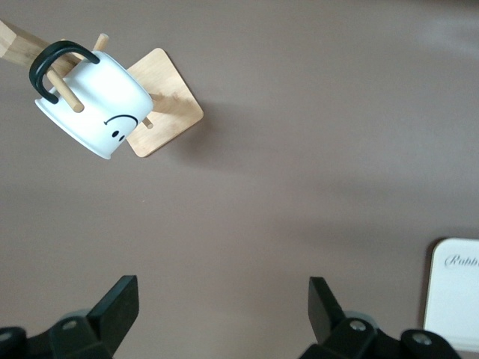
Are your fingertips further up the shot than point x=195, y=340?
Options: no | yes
yes
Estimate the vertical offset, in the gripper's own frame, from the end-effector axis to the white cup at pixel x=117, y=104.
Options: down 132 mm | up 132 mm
up 132 mm
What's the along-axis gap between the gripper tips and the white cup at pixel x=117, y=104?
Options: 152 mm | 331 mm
152 mm
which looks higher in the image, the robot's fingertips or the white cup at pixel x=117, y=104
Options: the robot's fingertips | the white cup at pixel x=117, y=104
the white cup at pixel x=117, y=104
